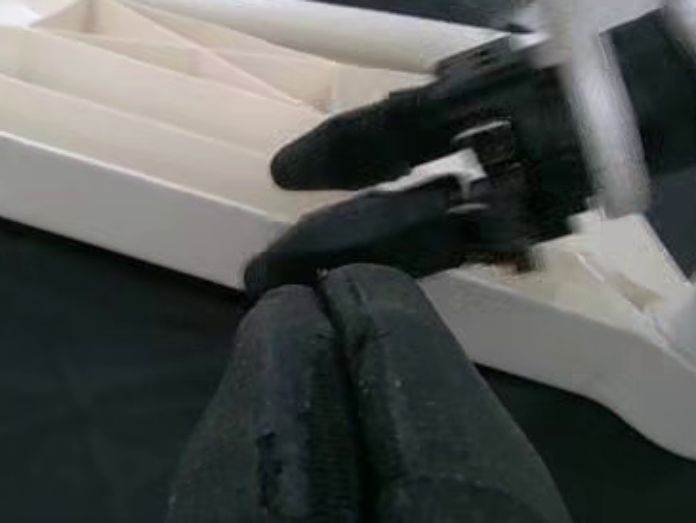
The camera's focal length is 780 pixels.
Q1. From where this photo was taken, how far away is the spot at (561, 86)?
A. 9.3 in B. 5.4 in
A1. A

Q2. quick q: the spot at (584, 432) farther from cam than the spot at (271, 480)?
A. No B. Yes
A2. B

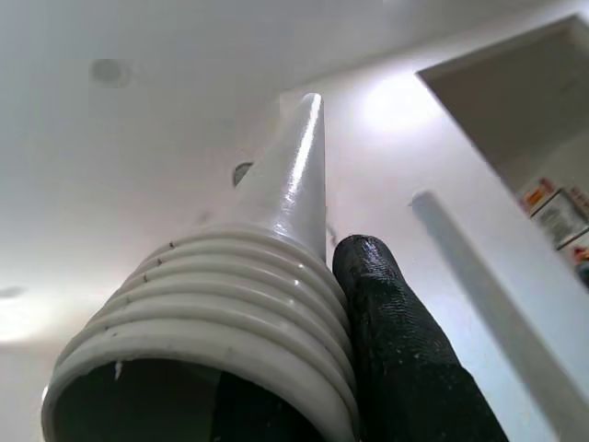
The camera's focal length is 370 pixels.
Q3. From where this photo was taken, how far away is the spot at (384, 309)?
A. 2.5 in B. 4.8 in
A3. A

